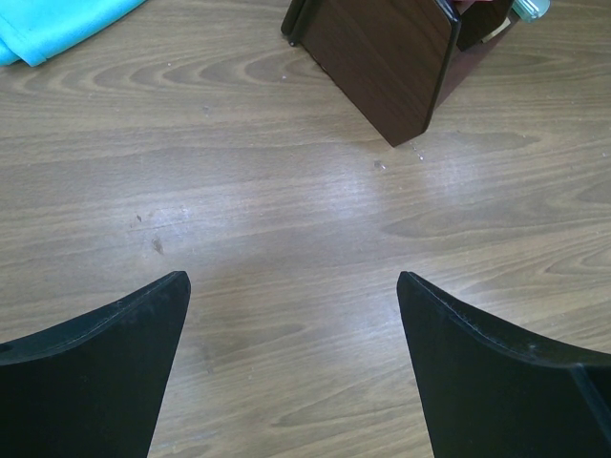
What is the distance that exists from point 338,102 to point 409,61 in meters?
0.093

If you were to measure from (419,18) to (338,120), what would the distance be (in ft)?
0.399

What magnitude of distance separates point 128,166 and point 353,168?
0.179 metres

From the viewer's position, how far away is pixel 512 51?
365 mm

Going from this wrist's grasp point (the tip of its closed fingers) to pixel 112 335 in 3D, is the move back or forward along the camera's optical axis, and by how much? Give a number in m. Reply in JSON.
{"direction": "back", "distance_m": 0.057}

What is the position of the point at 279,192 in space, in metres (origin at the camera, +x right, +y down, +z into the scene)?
(-0.024, -0.034, 0.305)

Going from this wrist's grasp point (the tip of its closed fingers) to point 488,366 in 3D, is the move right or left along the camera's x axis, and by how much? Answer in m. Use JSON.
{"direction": "right", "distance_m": 0.044}

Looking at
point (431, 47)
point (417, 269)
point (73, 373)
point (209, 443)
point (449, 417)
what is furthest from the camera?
point (417, 269)

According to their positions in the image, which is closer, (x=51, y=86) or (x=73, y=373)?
(x=73, y=373)

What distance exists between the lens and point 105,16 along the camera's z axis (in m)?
0.271

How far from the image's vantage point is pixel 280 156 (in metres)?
0.306

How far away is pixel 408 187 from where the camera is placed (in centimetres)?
33.2

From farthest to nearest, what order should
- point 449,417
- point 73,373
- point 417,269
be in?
point 417,269 → point 449,417 → point 73,373

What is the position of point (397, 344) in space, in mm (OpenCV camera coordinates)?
(77, 97, 323)

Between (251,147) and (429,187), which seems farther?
(429,187)

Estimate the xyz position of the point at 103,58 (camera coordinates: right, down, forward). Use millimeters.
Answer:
(-154, -132, 278)

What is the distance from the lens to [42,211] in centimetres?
26.5

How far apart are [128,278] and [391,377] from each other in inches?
9.02

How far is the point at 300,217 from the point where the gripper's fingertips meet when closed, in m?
0.162

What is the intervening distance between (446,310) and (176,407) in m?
0.250

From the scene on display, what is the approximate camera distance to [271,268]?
30.1 centimetres

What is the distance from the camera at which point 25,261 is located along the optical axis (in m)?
0.261

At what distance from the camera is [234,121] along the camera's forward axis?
0.299m

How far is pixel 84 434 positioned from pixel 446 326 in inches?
3.56

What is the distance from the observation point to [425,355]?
0.388 feet

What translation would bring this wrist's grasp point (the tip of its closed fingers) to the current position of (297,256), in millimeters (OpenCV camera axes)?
(-2, 0, 157)
